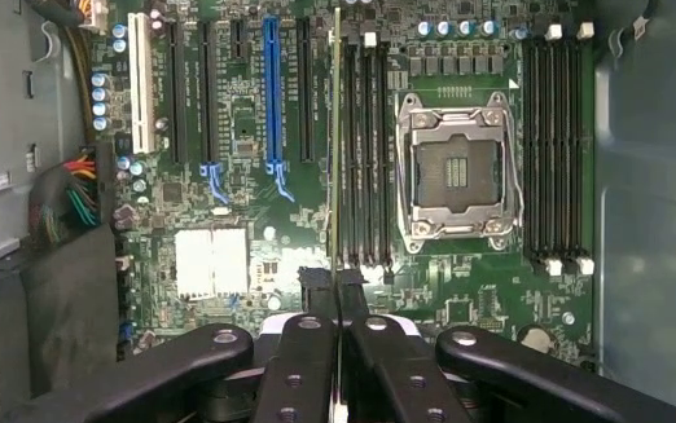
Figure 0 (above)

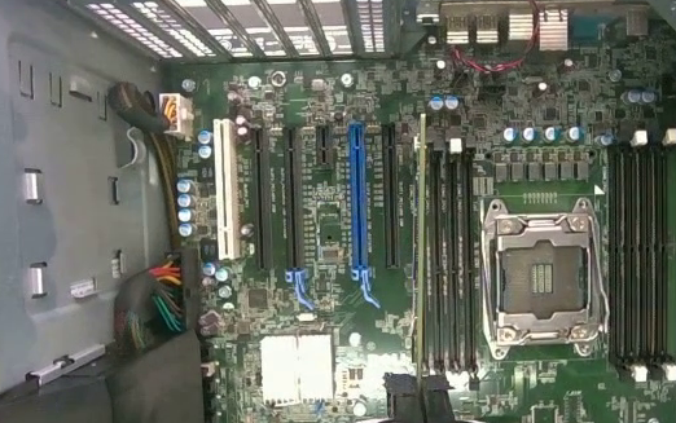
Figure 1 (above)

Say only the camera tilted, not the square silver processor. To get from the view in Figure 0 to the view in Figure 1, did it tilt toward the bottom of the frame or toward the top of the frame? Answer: toward the top of the frame
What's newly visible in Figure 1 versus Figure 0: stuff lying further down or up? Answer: up
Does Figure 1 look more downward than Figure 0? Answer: no
